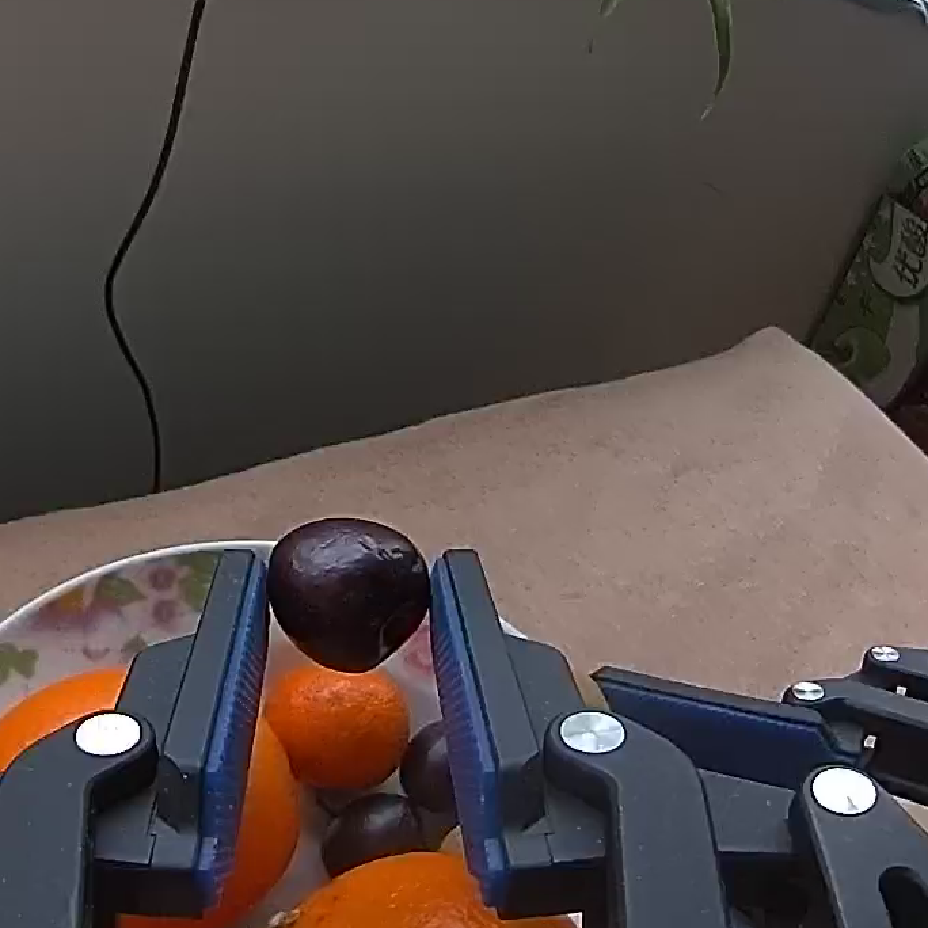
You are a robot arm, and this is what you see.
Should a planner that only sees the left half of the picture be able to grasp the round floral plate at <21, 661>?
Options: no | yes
yes

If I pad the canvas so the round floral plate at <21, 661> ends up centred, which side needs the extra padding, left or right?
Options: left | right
left

